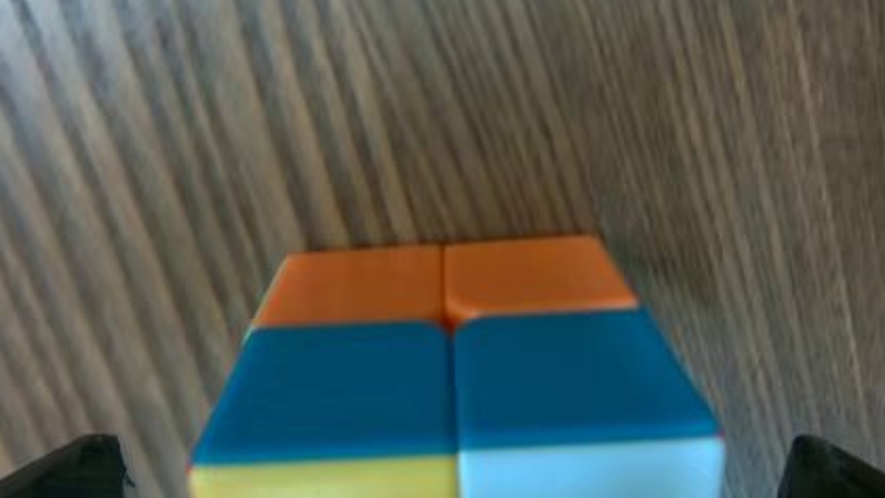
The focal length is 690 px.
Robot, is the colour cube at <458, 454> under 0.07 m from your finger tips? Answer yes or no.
Yes.
